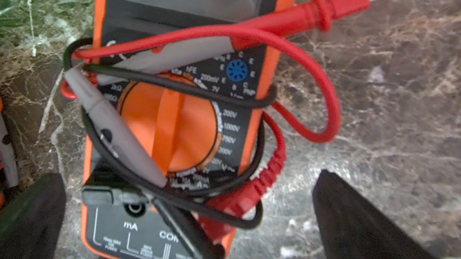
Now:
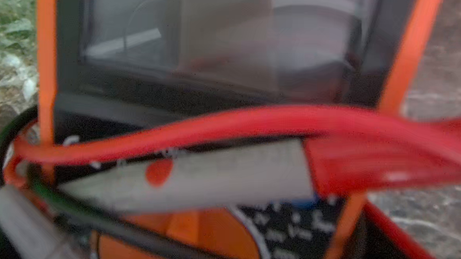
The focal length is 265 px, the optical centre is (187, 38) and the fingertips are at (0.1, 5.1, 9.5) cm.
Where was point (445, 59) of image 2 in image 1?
[346, 20]
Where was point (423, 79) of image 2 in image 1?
[334, 34]
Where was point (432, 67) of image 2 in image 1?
[339, 26]
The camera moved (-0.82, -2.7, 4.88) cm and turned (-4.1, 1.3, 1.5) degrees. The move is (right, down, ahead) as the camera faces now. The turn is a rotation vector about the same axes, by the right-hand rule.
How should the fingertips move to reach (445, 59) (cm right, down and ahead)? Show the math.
In image 1: (346, 20)
Lens distortion: small
With the camera's turn undone = (346, 20) rotated by (4.1, -1.3, -1.5) degrees = (338, -3)
Shift in x = 338 - 445 = -107 px
Pixels from centre = 338 - 187 = 151 px
Depth = (focal length · move right - pixels from centre · move ahead) / shift = (265 · (-0.82) - 151 · 4.88) / (-107) = (-217.3 - 736.88) / (-107) = -954.18 / (-107) = 8.9 cm
Right of the camera = (x - centre x) · depth / focal length = (445 - 187) · 8.9 / 265 = 8.7 cm
Down from the camera = (y - centre y) · depth / focal length = (59 - 38) · 8.9 / 265 = 0.7 cm
Offset = (right, down, depth) - fingertips = (8.7, 0.7, 8.9) - (0.1, 5.1, 9.5) = (8.6, -4.4, -0.6) cm
Between the fingers? no
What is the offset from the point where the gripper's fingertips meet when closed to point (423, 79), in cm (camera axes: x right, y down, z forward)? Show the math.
In image 1: (334, 34)
Lens distortion: small
With the camera's turn undone = (334, 34) rotated by (4.1, -1.3, -1.5) degrees = (326, 11)
Shift in x = 326 - 423 = -97 px
Pixels from centre = 326 - 187 = 139 px
Depth = (focal length · move right - pixels from centre · move ahead) / shift = (265 · (-0.82) - 139 · 4.88) / (-97) = (-217.3 - 678.32) / (-97) = -895.62 / (-97) = 9.2 cm
Right of the camera = (x - centre x) · depth / focal length = (423 - 187) · 9.2 / 265 = 8.2 cm
Down from the camera = (y - centre y) · depth / focal length = (79 - 38) · 9.2 / 265 = 1.4 cm
Offset = (right, down, depth) - fingertips = (8.2, 1.4, 9.2) - (0.1, 5.1, 9.5) = (8.1, -3.7, -0.3) cm
Between the fingers? no
